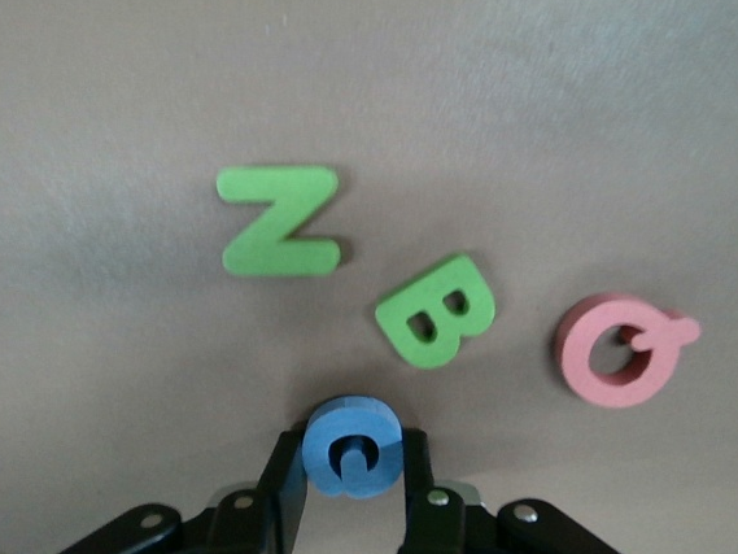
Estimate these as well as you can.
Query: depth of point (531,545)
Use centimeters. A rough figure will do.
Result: 10 cm
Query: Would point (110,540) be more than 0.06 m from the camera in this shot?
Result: yes
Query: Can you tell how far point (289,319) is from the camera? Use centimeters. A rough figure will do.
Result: 15 cm
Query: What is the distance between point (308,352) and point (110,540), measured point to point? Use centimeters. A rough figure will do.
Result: 7 cm
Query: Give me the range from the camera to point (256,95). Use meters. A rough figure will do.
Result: 0.14 m
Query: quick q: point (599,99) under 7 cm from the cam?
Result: no
